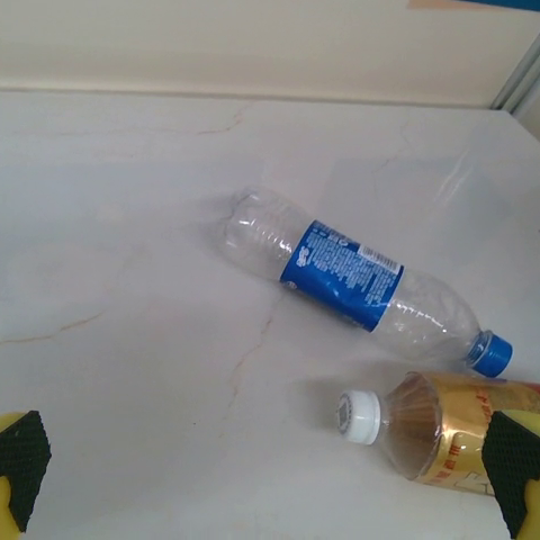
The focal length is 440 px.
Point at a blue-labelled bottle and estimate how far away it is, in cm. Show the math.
Pixel: (415, 315)
Edges: (231, 217), (507, 364)
Span in the image = √((507 − 231)² + (364 − 217)²) = 313 px
True span ≈ 22.4 cm
Distance from the camera = focal length × true span / span in the image = 440 × 22.4 / 313 = 31.5 cm
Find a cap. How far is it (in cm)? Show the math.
Pixel: (360, 411)
Edges: (359, 390), (359, 442)
Span in the image = 442 − 390 = 52 px
True span ≈ 2.9 cm
Distance from the camera = focal length × true span / span in the image = 440 × 2.9 / 52 = 24.5 cm
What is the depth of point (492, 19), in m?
0.589
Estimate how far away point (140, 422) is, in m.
0.265
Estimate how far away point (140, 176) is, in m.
0.401
